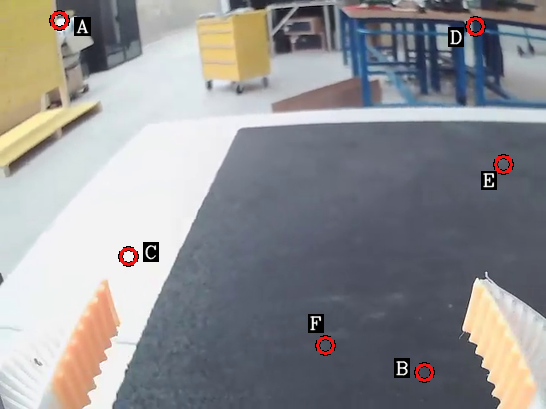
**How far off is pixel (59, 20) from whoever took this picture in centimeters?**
503.2

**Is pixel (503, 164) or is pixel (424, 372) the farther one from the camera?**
pixel (503, 164)

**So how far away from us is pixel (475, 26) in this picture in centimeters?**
288.3

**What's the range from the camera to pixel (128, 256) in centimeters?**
56.5

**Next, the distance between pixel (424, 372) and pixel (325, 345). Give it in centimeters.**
8.9

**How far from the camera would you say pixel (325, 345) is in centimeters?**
38.7

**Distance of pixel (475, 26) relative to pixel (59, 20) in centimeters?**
507.9

